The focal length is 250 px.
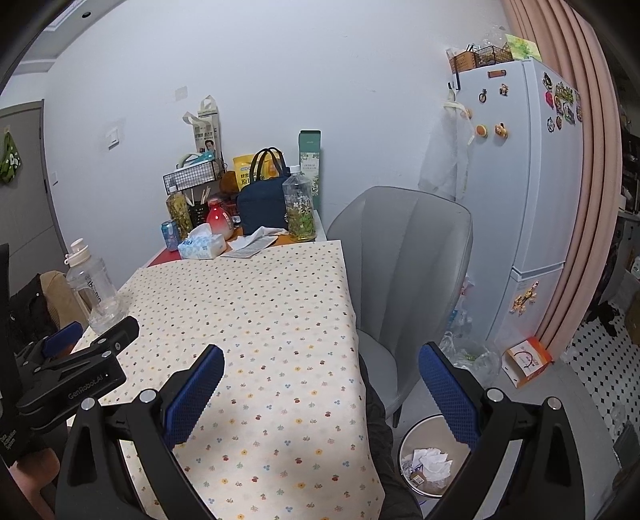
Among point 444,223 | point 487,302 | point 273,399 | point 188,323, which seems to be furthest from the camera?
point 487,302

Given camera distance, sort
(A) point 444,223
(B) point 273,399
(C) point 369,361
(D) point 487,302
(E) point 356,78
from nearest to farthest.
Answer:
(B) point 273,399 → (A) point 444,223 → (C) point 369,361 → (E) point 356,78 → (D) point 487,302

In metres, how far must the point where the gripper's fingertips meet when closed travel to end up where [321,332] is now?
0.29

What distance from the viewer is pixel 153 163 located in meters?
0.92

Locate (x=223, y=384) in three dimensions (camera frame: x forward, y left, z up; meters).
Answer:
(0.321, 0.143, -0.164)

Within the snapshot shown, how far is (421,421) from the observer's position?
1.688 feet

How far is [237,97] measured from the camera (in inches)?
33.09

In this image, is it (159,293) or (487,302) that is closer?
(159,293)

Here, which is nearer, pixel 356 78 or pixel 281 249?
pixel 281 249

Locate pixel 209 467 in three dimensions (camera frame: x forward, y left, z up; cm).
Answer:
(20.5, 13.3, -23.2)

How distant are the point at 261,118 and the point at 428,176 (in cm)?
82.8

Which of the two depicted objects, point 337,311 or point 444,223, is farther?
point 444,223

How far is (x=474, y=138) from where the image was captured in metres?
0.81

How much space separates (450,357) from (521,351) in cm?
49.5

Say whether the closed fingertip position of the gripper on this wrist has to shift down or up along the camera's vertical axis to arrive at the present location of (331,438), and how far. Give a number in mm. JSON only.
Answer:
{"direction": "down", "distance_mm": 158}

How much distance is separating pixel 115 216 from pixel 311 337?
4.512 ft

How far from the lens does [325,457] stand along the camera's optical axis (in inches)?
8.78

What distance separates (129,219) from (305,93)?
1116mm

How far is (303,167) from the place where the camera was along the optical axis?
97.3cm

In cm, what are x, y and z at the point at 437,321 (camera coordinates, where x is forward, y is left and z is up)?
(46.8, -24.7, -10.0)

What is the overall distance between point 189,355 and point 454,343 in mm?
1012

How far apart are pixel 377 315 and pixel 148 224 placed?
120.8 cm

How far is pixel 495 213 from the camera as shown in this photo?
829mm

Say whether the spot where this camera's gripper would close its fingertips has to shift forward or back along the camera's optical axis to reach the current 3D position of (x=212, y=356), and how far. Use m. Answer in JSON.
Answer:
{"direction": "back", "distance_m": 0.032}

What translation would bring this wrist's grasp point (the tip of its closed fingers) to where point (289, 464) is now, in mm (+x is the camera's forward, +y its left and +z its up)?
(87, 36, -179)

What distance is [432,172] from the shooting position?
1.03m

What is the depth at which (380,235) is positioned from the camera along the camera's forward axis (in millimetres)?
700
